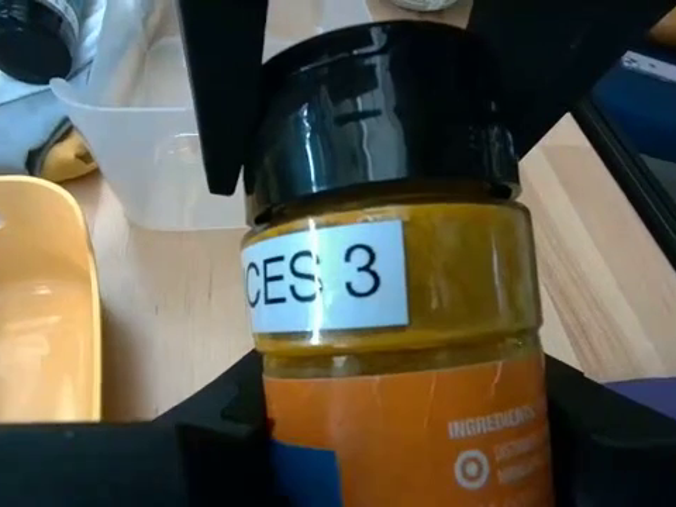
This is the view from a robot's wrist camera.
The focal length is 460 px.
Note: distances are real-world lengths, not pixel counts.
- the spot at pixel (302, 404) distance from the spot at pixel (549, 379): 4.1 cm
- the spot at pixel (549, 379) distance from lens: 7.1 cm
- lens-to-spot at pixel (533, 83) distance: 7.6 cm
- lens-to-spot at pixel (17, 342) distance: 19.2 cm
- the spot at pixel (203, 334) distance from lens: 20.8 cm
